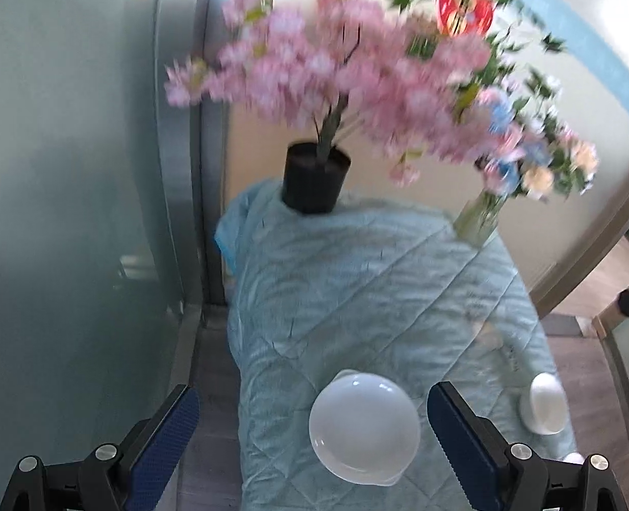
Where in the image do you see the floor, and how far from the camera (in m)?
[209, 455], 0.743 m

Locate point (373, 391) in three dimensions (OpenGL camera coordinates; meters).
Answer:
(0.081, -0.183, -0.390)

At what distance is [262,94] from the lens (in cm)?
33.0

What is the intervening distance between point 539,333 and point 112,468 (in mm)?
737

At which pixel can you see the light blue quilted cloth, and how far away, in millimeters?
(362,302), 493 millimeters

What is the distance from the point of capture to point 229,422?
2.722 ft

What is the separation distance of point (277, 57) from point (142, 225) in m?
0.421

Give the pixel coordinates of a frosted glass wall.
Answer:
(30,251)

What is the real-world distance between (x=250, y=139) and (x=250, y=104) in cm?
27.0

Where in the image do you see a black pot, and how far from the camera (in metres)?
[316, 177], 0.549 metres

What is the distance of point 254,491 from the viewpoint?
278 millimetres

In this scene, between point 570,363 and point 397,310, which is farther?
point 570,363

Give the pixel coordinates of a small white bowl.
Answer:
(547,404)

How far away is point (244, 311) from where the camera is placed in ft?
1.640

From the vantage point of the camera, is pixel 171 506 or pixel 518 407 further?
pixel 171 506

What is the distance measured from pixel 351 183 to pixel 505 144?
34.4 cm

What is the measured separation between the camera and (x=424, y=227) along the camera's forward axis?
676 mm

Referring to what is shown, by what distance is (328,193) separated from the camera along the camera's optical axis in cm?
57.9

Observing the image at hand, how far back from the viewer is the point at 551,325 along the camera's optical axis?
4.276ft

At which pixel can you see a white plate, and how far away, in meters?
[365,434], 0.346 meters

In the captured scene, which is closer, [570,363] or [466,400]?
[466,400]

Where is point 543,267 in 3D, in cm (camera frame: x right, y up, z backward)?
(87.4, -1.4, -96.6)

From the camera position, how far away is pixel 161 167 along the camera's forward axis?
47.7 cm
